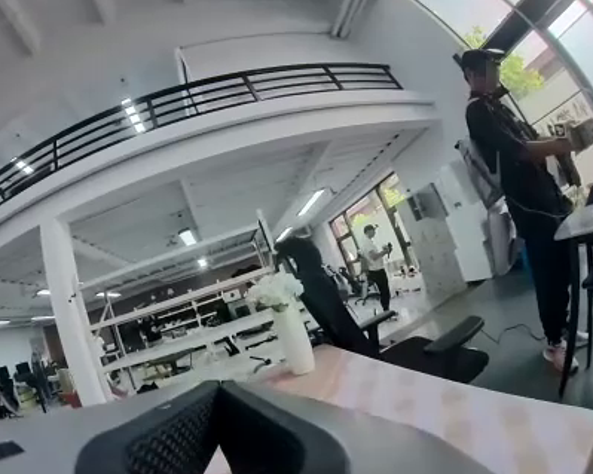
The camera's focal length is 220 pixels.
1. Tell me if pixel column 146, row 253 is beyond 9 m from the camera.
No.
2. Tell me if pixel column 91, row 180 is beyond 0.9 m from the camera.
Yes.
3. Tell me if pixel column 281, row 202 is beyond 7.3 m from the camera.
No.
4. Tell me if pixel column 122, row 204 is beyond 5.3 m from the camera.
No.
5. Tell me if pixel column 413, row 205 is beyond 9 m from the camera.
No.
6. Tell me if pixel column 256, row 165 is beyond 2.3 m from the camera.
Yes.
